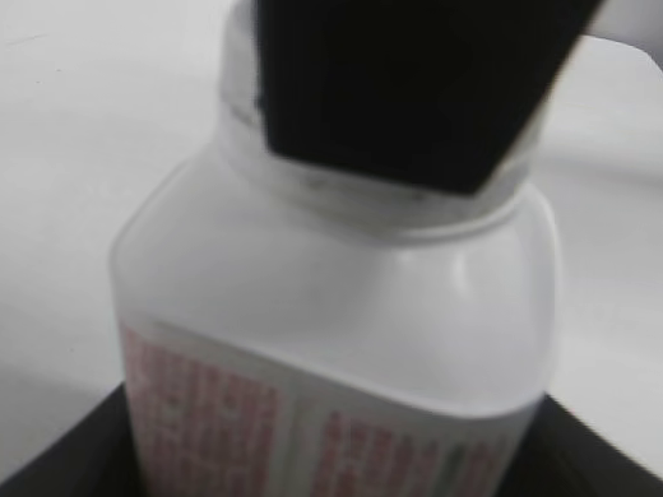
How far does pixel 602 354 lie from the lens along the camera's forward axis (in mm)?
206

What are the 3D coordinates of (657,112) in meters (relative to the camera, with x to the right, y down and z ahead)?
(0.200, -0.084, 0.394)

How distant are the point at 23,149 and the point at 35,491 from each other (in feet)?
0.744

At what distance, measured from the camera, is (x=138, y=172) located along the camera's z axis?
0.266 meters

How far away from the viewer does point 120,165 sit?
0.269m

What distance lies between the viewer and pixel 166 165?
10.82 inches

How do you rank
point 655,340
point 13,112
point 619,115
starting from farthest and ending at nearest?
point 619,115 → point 13,112 → point 655,340

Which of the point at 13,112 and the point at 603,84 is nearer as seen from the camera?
the point at 13,112

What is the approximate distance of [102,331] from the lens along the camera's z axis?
0.620 feet

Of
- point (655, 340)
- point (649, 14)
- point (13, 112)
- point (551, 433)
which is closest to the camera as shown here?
point (551, 433)

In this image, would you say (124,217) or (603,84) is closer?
(124,217)

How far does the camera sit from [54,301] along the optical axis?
195mm

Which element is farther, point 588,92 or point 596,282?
point 588,92

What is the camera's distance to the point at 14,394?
0.165 m

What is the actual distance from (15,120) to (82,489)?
25.6 centimetres

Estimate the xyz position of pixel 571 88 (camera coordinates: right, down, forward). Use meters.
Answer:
(0.155, -0.104, 0.411)

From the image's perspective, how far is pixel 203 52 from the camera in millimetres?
392

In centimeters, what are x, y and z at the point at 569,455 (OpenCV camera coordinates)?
(3.1, 2.7, 8.4)

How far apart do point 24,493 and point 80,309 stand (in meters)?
0.129

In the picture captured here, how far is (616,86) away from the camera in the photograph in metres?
0.426

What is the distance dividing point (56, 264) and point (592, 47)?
1.464ft

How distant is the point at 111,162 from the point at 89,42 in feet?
0.488

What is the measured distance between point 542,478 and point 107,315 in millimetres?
146
